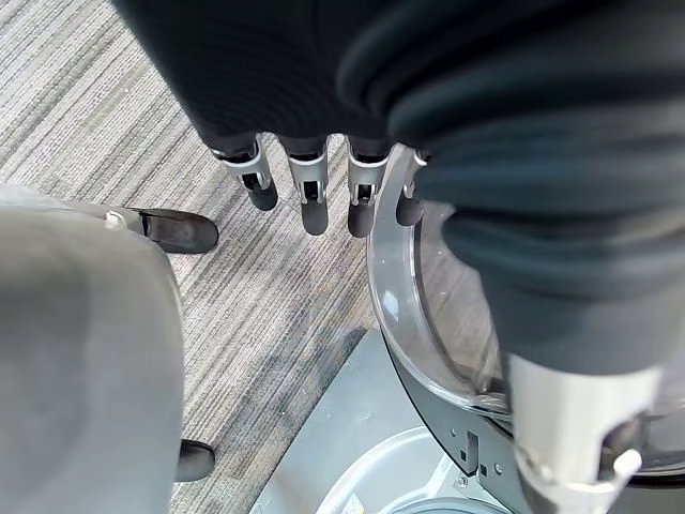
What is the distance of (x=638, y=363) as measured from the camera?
0.059 meters

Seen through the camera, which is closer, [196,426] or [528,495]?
[528,495]

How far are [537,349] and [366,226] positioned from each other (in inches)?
5.14

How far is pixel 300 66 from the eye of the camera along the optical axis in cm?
6.2

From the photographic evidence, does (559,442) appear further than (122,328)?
No

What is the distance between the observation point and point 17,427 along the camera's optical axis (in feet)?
0.413

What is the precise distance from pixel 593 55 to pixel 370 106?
0.037 meters

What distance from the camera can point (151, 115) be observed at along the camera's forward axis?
0.522 m

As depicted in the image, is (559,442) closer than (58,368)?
Yes

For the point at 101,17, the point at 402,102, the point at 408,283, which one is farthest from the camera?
the point at 101,17

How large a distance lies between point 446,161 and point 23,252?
17.8cm

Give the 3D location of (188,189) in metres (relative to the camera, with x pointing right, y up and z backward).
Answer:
(-0.264, 0.144, -0.548)

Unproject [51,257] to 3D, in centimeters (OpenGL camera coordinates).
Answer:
(-13.5, 0.9, -15.1)

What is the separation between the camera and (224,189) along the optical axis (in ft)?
1.861

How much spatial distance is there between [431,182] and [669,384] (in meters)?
0.224

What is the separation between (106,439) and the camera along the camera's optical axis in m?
0.158

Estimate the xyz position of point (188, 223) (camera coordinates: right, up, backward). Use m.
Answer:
(-0.250, 0.083, -0.518)

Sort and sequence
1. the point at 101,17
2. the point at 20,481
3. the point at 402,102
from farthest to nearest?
the point at 101,17, the point at 20,481, the point at 402,102

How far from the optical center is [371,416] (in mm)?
502

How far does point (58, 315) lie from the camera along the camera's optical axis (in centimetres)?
14.7

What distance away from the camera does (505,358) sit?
0.242 ft

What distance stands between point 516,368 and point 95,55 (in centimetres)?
69.0

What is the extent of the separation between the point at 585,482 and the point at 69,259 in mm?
209
